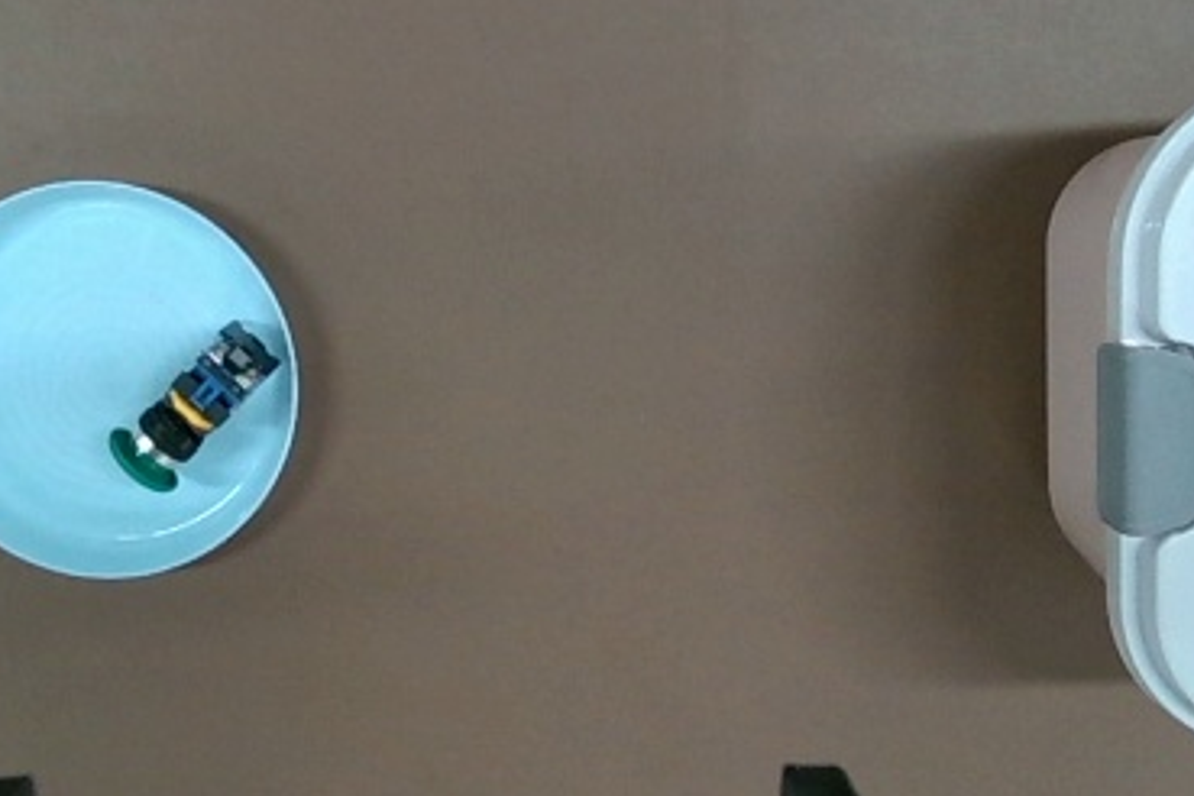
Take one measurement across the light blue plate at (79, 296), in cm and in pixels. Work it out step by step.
Physical size ≈ 18.3 cm
Opposite edges: (98, 182), (98, 577)
Size in the image = 577 - 182 = 395 px
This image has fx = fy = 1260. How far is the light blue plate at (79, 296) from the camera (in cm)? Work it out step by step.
Distance = focal length · physical size / size in the image = 1260 · 18.3 / 395 = 58.4 cm
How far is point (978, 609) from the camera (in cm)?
58.5
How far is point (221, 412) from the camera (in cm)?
55.1
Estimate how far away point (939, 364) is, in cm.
56.9
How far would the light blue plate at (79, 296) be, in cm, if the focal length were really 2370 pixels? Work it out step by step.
Distance = focal length · physical size / size in the image = 2370 · 18.3 / 395 = 109.8 cm
